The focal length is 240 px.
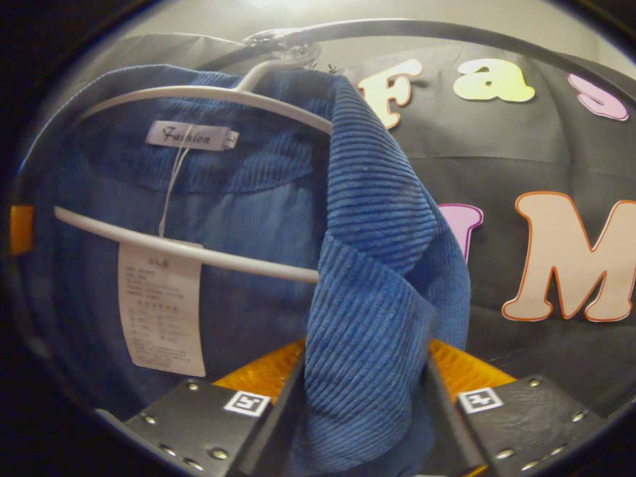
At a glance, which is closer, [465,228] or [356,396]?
[356,396]

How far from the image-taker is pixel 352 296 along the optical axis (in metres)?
0.091

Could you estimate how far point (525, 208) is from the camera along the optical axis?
305 millimetres

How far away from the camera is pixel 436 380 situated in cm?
7.1

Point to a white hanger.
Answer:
[186, 252]

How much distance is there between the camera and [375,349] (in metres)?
0.084

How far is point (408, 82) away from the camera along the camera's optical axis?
22.17 inches

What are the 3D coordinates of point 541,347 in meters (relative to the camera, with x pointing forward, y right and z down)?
(0.256, 0.441, 0.261)

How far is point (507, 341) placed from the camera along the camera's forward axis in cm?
32.1

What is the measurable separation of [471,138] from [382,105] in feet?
1.152

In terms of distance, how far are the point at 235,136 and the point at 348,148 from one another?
0.206 feet

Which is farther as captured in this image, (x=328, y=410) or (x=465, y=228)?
(x=465, y=228)

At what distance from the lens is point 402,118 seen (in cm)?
57.6

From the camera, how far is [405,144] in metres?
0.562

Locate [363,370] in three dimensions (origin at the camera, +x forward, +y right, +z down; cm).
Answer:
(8.2, 1.6, 6.3)

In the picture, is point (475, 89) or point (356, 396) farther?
point (475, 89)

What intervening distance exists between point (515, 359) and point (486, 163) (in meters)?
0.505

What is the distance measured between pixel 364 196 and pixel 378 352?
2.94 inches
